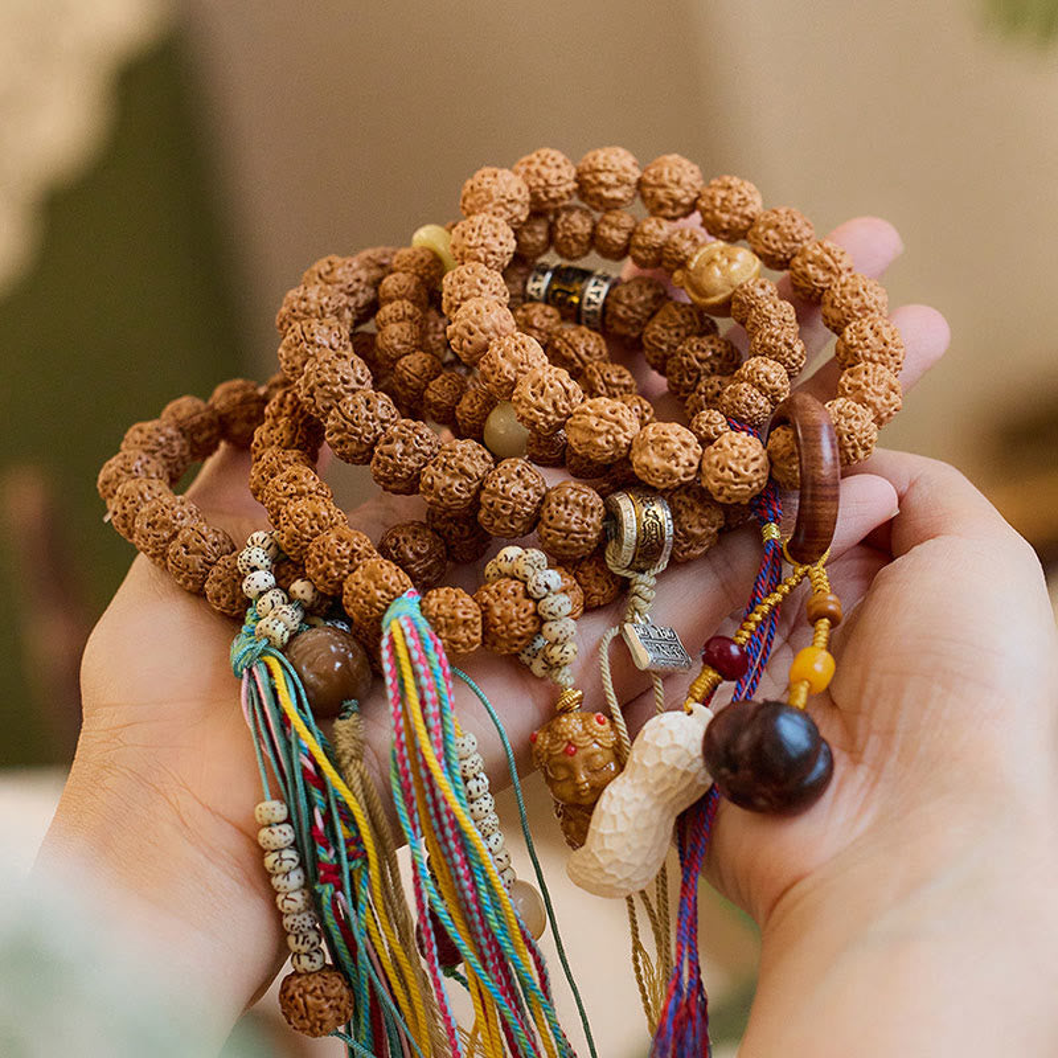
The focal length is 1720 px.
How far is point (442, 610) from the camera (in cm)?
34.7
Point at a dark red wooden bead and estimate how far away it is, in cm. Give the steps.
Location: (767, 757)
Edge pixels: (705, 729), (828, 783)
Size in the image = √((828 − 705)² + (783 − 729)²) = 134 px
Real size ≈ 2.5 cm
Distance = focal length × real size ÷ size in the image = 1720 × 2.5 ÷ 134 = 32.1 cm
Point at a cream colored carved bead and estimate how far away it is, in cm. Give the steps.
Location: (643, 806)
Edge pixels: (595, 894), (700, 705)
Size in the image = √((700 − 595)² + (894 − 705)²) = 216 px
Real size ≈ 4.2 cm
Distance = focal length × real size ÷ size in the image = 1720 × 4.2 ÷ 216 = 33.4 cm
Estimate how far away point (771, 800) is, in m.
0.322
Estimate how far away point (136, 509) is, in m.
0.390
